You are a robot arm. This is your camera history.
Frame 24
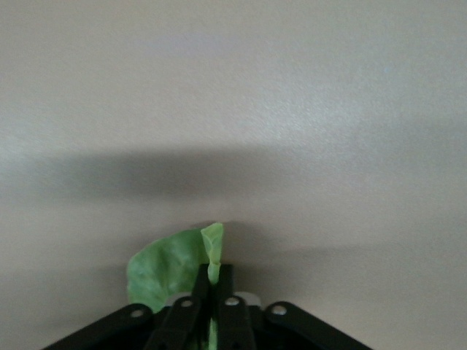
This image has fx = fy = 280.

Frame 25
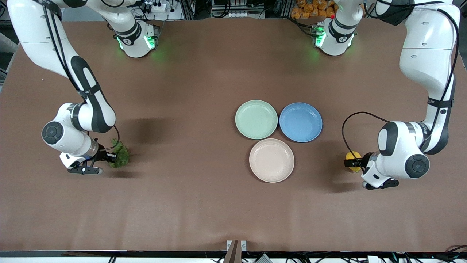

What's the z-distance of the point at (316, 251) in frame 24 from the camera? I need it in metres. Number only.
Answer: 0.162
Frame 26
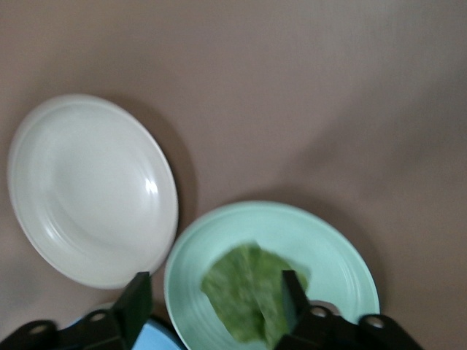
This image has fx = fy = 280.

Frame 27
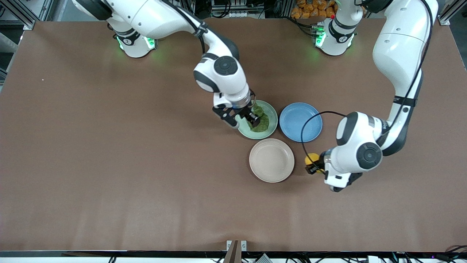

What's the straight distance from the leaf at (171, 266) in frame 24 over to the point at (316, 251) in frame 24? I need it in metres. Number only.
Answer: 0.082
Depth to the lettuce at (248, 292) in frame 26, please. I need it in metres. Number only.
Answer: 0.249
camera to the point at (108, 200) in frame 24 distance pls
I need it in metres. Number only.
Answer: 0.159
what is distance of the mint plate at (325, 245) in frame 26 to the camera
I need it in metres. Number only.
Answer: 0.244
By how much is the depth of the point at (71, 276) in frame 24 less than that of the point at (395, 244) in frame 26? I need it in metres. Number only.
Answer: 0.077
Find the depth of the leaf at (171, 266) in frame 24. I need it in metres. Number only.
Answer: 0.154
